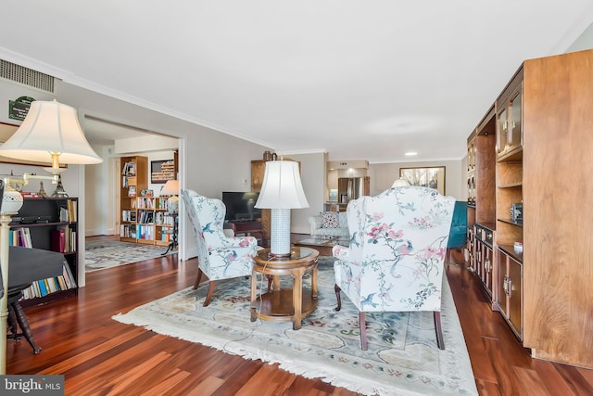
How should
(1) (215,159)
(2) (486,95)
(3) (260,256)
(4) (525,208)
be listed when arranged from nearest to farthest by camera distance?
(4) (525,208) → (3) (260,256) → (2) (486,95) → (1) (215,159)

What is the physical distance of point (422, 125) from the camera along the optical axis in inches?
200

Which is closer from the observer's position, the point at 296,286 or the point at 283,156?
the point at 296,286

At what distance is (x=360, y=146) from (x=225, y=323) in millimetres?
5765

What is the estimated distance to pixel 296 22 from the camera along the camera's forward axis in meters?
2.11

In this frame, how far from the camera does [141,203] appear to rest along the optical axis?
6680 millimetres

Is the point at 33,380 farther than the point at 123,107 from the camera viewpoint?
No

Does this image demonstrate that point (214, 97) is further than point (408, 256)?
Yes

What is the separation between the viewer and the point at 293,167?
235 centimetres

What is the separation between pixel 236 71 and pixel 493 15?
2224 mm

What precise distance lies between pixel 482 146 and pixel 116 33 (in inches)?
160

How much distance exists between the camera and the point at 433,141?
6492 mm

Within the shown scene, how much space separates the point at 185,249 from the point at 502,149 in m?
4.40

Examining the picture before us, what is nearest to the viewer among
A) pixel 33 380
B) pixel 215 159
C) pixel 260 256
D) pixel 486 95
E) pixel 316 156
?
pixel 33 380

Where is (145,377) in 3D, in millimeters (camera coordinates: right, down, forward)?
(-870, 1033, 1623)

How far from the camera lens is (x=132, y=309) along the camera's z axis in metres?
2.59

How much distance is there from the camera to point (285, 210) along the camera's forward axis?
2.39 m

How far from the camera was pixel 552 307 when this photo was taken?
69.9 inches

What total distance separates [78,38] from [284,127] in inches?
132

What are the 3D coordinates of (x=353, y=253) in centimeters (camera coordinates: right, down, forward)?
(41, 40, 204)

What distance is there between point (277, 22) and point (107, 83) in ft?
7.60

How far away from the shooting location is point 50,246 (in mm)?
2953

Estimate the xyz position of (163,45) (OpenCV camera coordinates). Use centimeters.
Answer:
(-115, -132, 245)
